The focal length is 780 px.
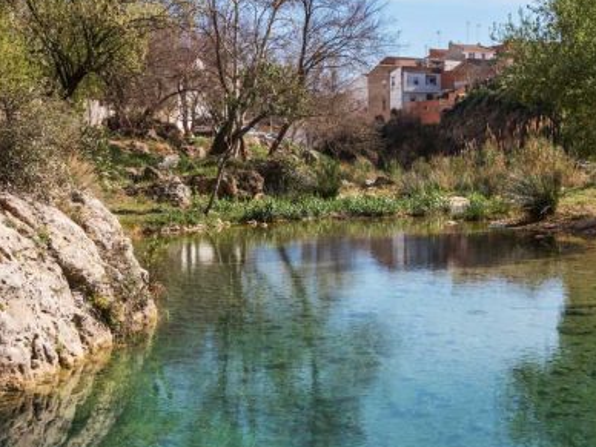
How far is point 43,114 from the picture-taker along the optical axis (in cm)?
1063

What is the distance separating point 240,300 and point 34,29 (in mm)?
19384

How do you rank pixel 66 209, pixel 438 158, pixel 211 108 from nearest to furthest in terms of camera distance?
pixel 66 209, pixel 438 158, pixel 211 108

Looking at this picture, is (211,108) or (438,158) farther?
(211,108)

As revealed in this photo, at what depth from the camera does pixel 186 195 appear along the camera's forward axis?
985 inches

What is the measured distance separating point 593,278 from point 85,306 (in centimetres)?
788

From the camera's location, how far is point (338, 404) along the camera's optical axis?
708 centimetres

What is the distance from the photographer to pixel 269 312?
443 inches

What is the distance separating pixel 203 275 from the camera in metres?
14.6

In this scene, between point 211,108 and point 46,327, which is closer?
point 46,327

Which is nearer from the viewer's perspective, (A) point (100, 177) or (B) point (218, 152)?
(A) point (100, 177)

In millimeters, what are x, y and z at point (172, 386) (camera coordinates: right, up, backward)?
(-1084, -1499, -7859)

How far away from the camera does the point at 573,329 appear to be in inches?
362

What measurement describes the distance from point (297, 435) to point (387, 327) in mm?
3905

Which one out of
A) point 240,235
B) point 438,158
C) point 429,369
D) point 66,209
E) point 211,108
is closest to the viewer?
point 429,369

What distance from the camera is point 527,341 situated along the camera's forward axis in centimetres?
888

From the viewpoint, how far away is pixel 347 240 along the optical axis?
20.0 meters

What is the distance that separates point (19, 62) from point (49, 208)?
13758 mm

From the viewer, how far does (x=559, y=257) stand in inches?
602

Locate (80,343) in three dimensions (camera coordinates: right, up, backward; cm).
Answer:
(-206, -117, -861)

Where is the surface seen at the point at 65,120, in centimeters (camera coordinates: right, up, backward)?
(-314, 148, -1205)

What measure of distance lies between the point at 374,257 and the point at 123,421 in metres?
10.4

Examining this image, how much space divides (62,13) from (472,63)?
5055 cm
